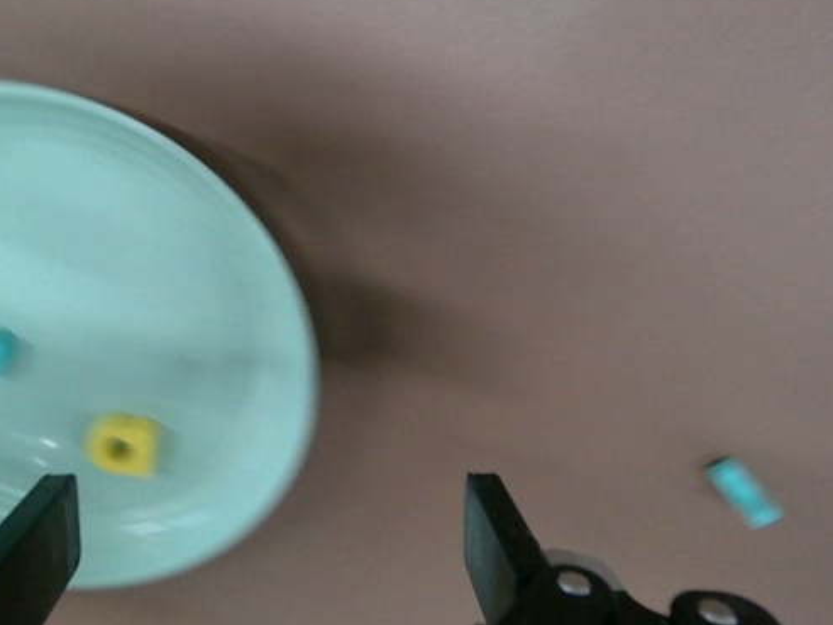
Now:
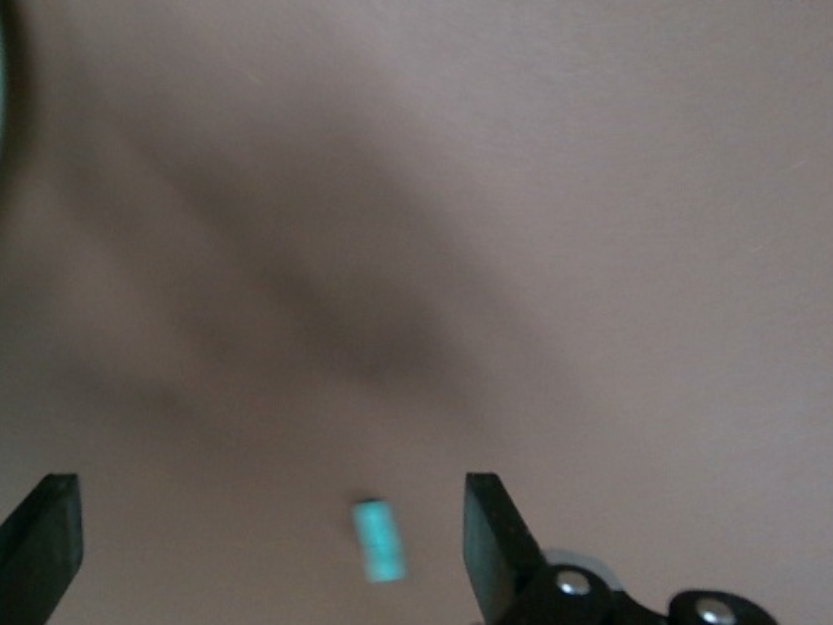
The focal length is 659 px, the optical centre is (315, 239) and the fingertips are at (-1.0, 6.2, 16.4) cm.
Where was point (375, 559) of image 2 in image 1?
[747, 510]
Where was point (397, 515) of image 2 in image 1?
[750, 464]
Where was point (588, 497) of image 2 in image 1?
out of view
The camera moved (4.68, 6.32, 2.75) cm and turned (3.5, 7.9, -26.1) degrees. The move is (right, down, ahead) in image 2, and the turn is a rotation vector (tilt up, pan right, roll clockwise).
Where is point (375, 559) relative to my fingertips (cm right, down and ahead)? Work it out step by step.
Match in image 1: (747, 510)
Lens distortion: small
With the camera's turn undone = (747, 510) rotated by (-3.5, -7.9, 26.1) degrees = (480, 678)
Shift in y = 678 − 559 = 119 px
Pixels from centre = 678 − 239 = 439 px
Depth = (focal length × move down − pixels from centre × move ahead) / shift = (659 × 6.32 − 439 × 2.75) / 119 = (4164.88 − 1207.25) / 119 = 2957.63 / 119 = 24.9 cm
Right of the camera ≈ 2.3 cm
Down from the camera ≈ 12.2 cm
From the fingertips = (right, down, depth) − fingertips = (2.3, 12.2, 24.9) − (-1.0, 6.2, 16.4) = (3.3, 6.0, 8.5) cm
Between the fingers? no
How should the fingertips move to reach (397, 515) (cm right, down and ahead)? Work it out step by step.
Match in image 1: (750, 464)
Lens distortion: small
With the camera's turn undone = (750, 464) rotated by (-3.5, -7.9, 26.1) degrees = (501, 637)
Shift in y = 637 − 515 = 122 px
Pixels from centre = 637 − 239 = 398 px
Depth = (focal length × move down − pixels from centre × move ahead) / shift = (659 × 6.32 − 398 × 2.75) / 122 = (4164.88 − 1094.5) / 122 = 3070.38 / 122 = 25.2 cm
Right of the camera = (x − centre x) × depth / focal length = (397 − 315) × 25.2 / 659 = 3.1 cm
Down from the camera = (y − centre y) × depth / focal length = (515 − 239) × 25.2 / 659 = 10.6 cm
From the fingertips = (right, down, depth) − fingertips = (3.1, 10.6, 25.2) − (-1.0, 6.2, 16.4) = (4.1, 4.4, 8.8) cm
Between the fingers? no
